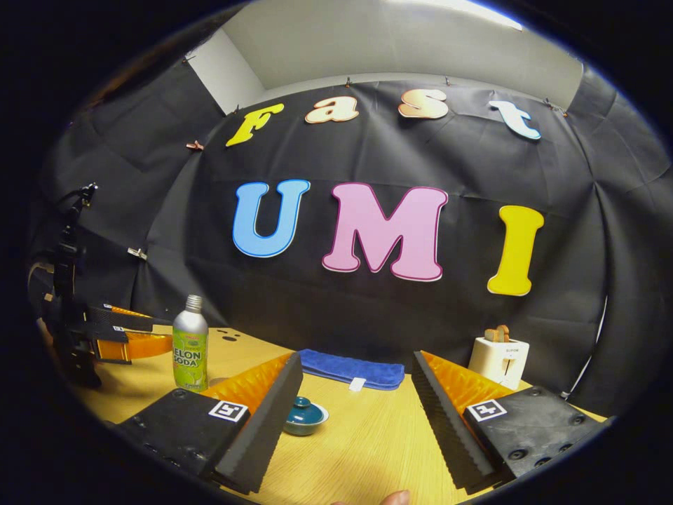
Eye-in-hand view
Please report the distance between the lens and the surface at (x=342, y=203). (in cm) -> Approx. 74.8 centimeters
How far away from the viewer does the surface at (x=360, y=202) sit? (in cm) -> Approx. 72.8 centimeters
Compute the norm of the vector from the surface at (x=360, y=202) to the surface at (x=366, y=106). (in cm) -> Approx. 57.5 centimeters
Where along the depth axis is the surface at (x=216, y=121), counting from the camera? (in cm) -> Approx. 108.6 centimeters
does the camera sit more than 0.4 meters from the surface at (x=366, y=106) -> Yes
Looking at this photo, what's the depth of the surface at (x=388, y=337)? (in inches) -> Approx. 25.6 inches
